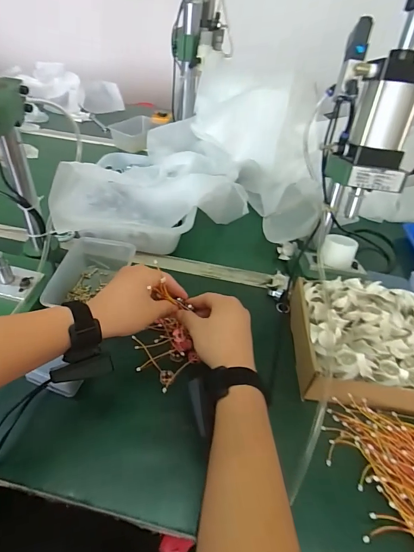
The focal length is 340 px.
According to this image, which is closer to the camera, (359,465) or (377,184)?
(359,465)

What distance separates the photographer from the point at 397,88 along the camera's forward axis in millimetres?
492

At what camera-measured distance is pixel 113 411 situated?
18.79 inches

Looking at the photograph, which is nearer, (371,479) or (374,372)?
(371,479)

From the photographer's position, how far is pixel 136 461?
437 millimetres

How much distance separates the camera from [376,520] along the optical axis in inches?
16.18

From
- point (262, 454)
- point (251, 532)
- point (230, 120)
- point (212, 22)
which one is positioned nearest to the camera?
point (251, 532)

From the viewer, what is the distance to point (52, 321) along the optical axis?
0.369 m

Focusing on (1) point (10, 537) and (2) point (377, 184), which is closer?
(1) point (10, 537)

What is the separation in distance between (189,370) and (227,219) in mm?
388

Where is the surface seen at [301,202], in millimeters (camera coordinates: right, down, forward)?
(226, -181, 836)

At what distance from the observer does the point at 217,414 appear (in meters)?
0.373

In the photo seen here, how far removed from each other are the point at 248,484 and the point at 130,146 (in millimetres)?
992

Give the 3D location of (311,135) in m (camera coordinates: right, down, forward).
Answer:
(0.259, -0.351, 0.855)

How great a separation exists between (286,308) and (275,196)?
39.6cm

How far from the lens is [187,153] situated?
0.722m

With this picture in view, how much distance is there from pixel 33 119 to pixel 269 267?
0.984 meters

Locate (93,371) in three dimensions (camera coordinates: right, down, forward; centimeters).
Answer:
(-13.6, 11.3, 41.0)

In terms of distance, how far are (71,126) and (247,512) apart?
124.1 centimetres

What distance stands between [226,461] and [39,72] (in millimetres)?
1495

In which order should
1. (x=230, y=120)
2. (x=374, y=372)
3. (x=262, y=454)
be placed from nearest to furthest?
(x=262, y=454) < (x=374, y=372) < (x=230, y=120)

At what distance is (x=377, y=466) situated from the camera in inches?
17.51

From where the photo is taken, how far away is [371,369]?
48.3cm
